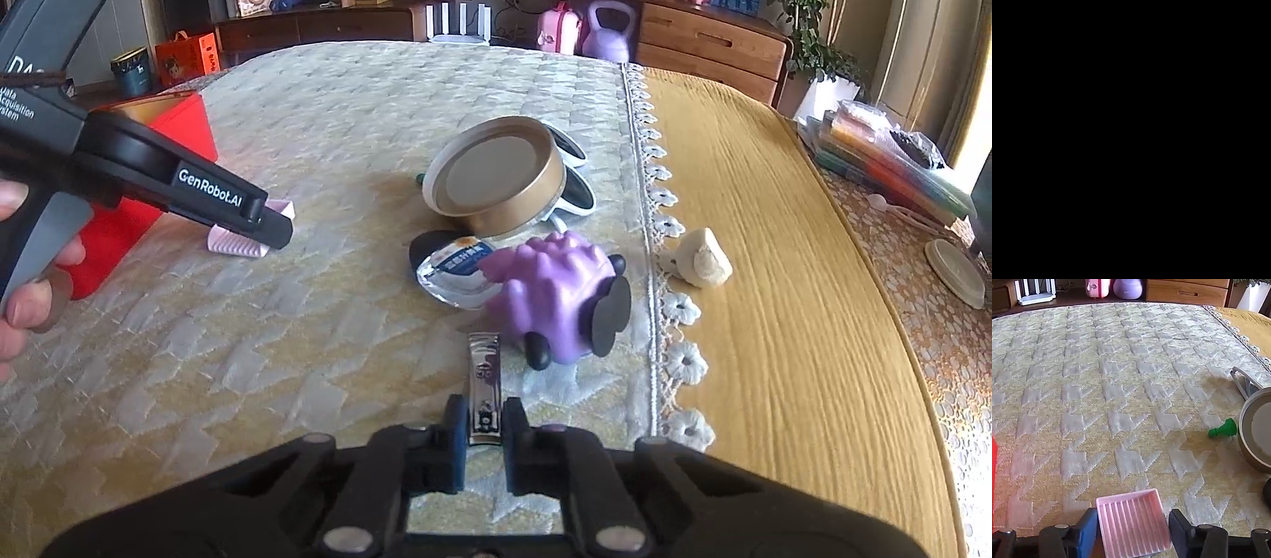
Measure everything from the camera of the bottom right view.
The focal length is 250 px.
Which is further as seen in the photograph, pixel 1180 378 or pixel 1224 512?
pixel 1180 378

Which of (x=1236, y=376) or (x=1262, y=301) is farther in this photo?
(x=1262, y=301)

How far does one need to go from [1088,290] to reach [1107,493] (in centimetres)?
149.5

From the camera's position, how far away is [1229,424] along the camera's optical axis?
0.714ft

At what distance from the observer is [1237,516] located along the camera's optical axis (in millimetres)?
166

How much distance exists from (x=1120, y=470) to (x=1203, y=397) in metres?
0.127

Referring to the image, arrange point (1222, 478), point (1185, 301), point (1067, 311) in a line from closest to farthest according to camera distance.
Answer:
point (1222, 478) < point (1067, 311) < point (1185, 301)

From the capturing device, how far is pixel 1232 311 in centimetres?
48.8

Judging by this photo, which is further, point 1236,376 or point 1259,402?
point 1236,376

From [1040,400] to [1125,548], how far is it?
0.176m

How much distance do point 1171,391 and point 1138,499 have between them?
0.469 ft

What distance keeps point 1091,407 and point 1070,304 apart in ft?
4.613

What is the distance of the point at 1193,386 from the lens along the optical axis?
0.911 feet

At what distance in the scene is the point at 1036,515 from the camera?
6.38 inches

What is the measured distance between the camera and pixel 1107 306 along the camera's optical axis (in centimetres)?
45.2

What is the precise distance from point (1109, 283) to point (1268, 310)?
1.134m

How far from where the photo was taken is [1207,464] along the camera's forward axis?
0.200 meters

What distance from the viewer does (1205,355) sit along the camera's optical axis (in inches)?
13.05

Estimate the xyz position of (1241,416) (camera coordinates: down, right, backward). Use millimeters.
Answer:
(-4, 93, -202)

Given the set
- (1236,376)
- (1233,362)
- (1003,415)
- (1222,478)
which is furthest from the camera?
(1233,362)

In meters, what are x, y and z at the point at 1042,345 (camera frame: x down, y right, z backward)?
(-0.107, -0.126, -0.340)

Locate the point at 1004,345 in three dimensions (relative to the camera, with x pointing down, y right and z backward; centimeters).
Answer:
(-11.8, -19.2, -34.6)

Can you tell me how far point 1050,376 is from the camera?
282 millimetres
